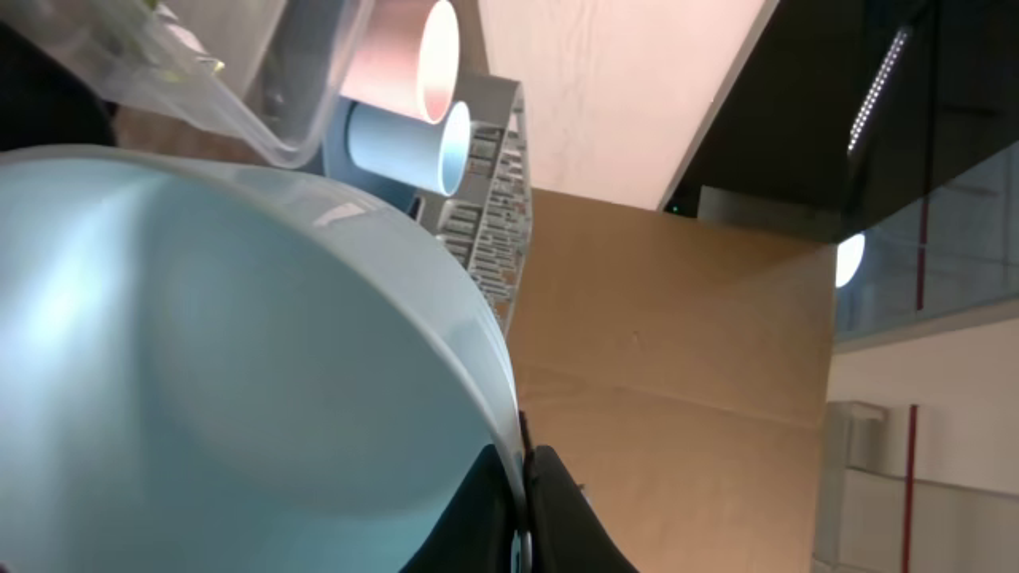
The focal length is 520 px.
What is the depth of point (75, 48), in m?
0.154
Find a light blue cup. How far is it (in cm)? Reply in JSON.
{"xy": [416, 152], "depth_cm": 39.3}
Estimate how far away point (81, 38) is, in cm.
15.0
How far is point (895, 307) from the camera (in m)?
1.570
